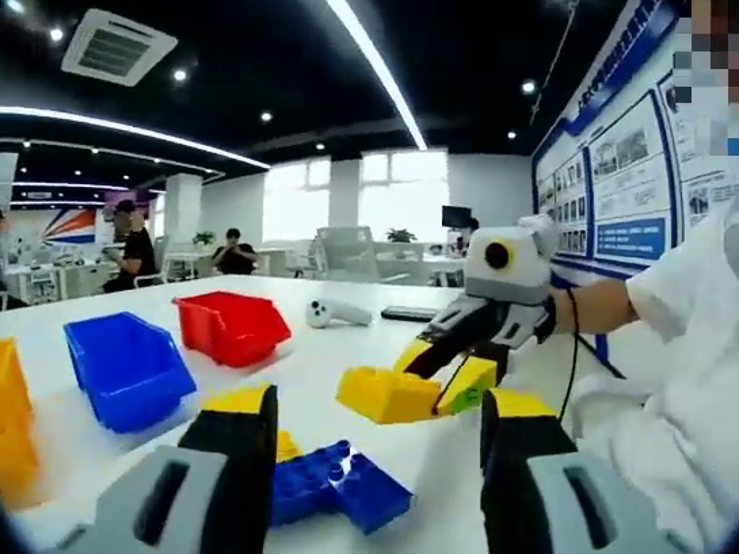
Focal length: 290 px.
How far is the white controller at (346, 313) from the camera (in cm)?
57.1
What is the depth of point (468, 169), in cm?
442.0
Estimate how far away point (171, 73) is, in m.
1.974
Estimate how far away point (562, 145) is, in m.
2.514
